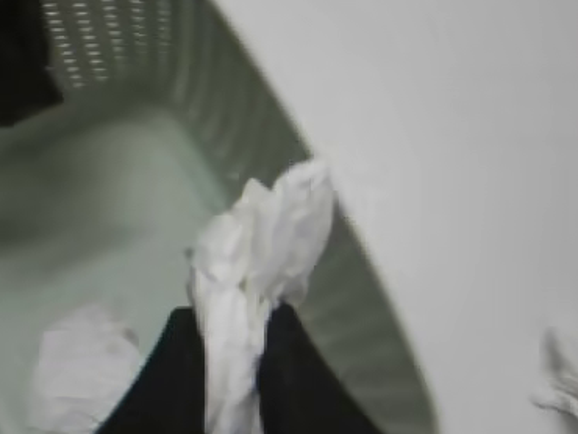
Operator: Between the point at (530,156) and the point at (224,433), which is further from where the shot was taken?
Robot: the point at (530,156)
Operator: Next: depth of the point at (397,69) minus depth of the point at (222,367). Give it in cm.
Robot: 31.3 cm
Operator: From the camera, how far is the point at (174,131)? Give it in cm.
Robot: 37.7 cm
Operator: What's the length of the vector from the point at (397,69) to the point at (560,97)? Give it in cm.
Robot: 8.6 cm
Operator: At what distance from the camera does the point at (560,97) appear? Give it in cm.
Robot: 41.6 cm
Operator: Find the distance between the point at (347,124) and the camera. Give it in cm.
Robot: 40.7 cm
